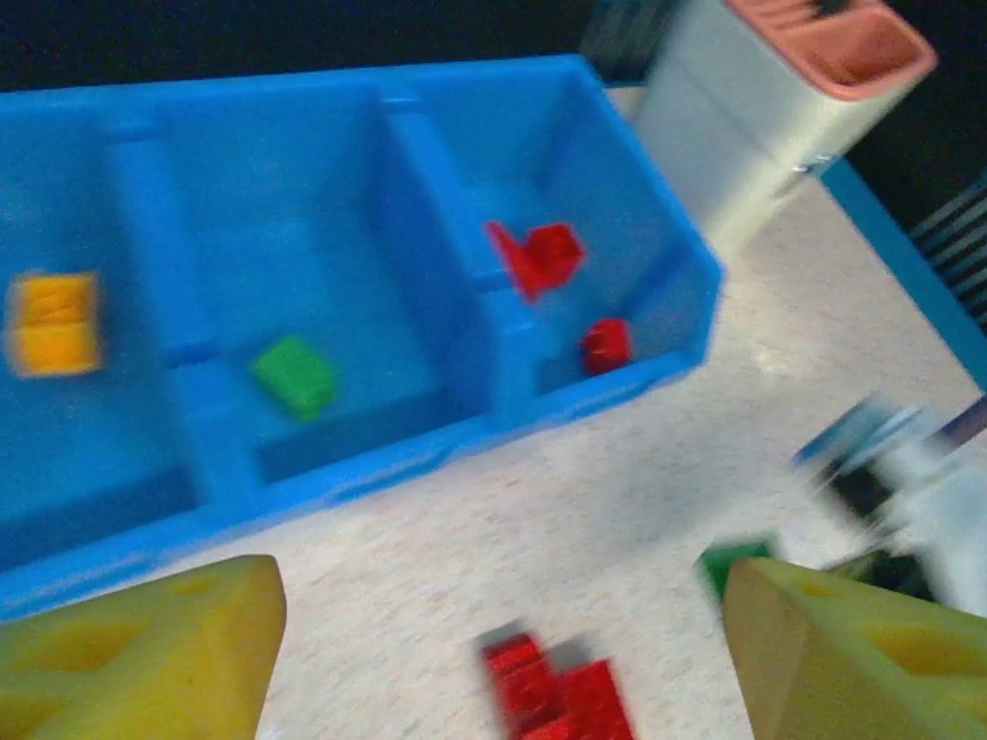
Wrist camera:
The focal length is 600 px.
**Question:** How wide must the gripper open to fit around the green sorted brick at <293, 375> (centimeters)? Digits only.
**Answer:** 5

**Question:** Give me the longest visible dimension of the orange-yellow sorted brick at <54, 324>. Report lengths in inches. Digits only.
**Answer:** 2

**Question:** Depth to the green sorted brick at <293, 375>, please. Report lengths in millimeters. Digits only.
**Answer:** 352

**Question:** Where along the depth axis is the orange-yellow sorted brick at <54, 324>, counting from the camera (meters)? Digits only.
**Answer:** 0.32

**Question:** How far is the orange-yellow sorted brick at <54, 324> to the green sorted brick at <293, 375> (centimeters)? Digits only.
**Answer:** 13

